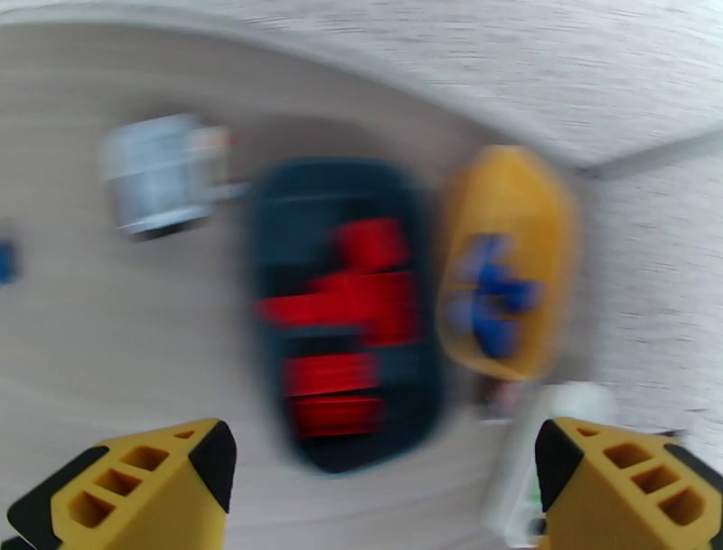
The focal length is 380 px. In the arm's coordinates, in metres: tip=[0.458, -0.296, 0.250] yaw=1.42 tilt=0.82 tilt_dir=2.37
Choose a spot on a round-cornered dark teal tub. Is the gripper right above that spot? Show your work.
Round-cornered dark teal tub: at (420, 406)
Going straight down, the gripper lands at: (221, 365)
Offset right in the image ≈ 0.172 m
Offset up in the image ≈ -0.040 m
Image right, in the arm's axes = (cos(yaw), sin(yaw)) = (cos(1.42), sin(1.42)) = (0.150, 0.989)
Image up, in the arm's axes = (-sin(yaw), cos(yaw)) = (-0.989, 0.150)
Move = offset right × image right + offset up × image up = 0.172 × (0.150, 0.989) + (-0.040) × (-0.989, 0.150) = (0.065, 0.164) m
New position = tip + move = (0.458, -0.296) + (0.065, 0.164) = (0.523, -0.132) m
Distance to move = √(0.065² + 0.164²) = 0.176 m
Lined up (within 0.02 m)? 0.176 ≥ 0.02, so no
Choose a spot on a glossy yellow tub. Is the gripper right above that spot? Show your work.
Glossy yellow tub: at (514, 195)
Going straight down, the gripper lands at: (221, 365)
Offset right in the image ≈ 0.333 m
Offset up in the image ≈ 0.197 m
Image right, in the arm's axes = (cos(yaw), sin(yaw)) = (cos(1.42), sin(1.42)) = (0.150, 0.989)
Image up, in the arm's axes = (-sin(yaw), cos(yaw)) = (-0.989, 0.150)
Move = offset right × image right + offset up × image up = 0.333 × (0.150, 0.989) + 0.197 × (-0.989, 0.150) = (-0.145, 0.359) m
New position = tip + move = (0.458, -0.296) + (-0.145, 0.359) = (0.313, 0.063) m
Distance to move = √((-0.145)² + 0.359²) = 0.387 m
Lined up (within 0.02 m)? 0.387 ≥ 0.02, so no
